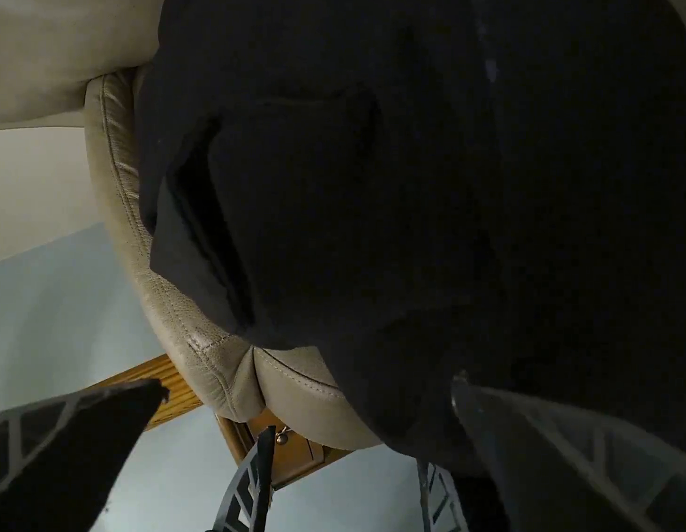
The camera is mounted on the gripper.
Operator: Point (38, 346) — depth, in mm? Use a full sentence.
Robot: The range from the camera to point (38, 346) is 1237 mm.
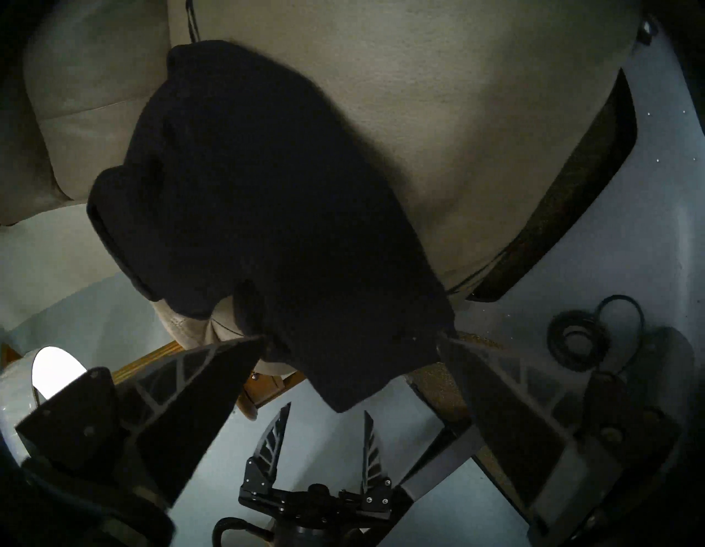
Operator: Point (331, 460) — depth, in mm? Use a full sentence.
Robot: The range from the camera to point (331, 460) is 972 mm.
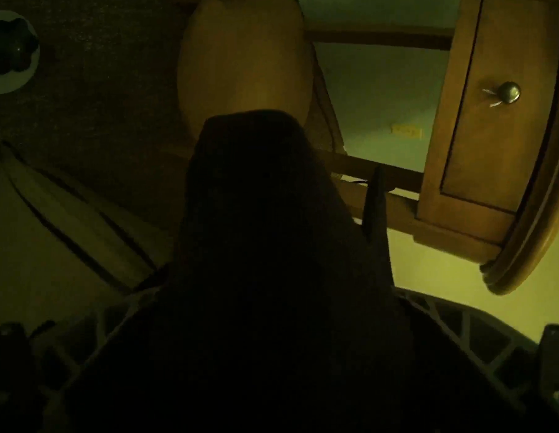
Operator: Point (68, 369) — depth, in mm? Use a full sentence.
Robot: The range from the camera to point (68, 369) is 61 mm.
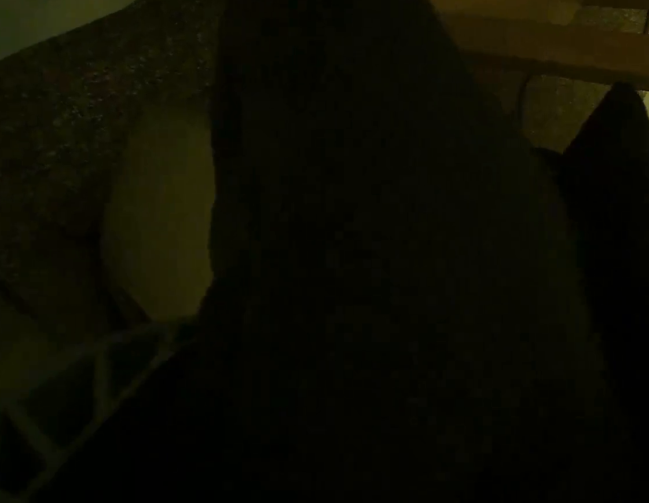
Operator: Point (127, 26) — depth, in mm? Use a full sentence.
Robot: The range from the camera to point (127, 26) is 479 mm.
